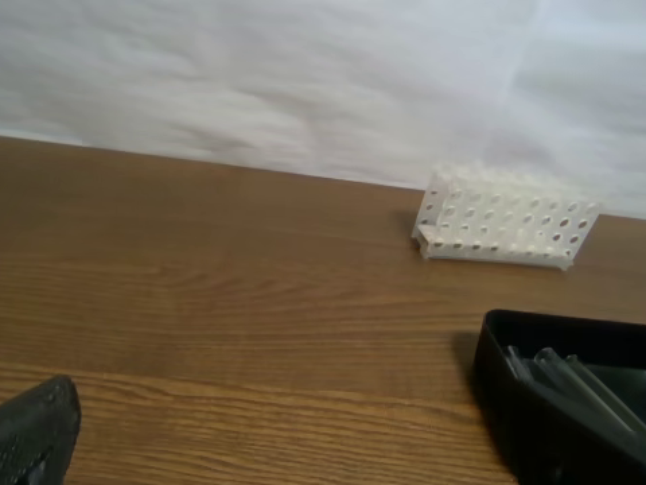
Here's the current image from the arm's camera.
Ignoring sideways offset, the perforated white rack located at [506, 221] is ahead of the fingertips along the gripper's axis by 37.0 centimeters.
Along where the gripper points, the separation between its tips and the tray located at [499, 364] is 17.5 centimeters.
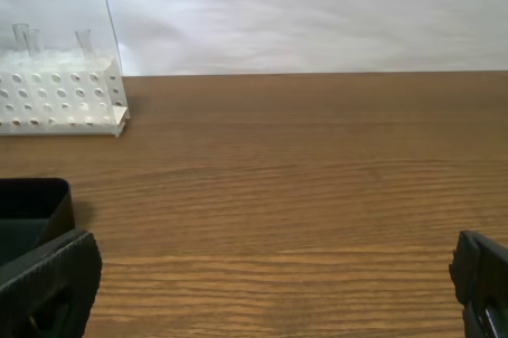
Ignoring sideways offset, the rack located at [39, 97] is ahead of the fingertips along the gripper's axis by 33.1 centimeters.
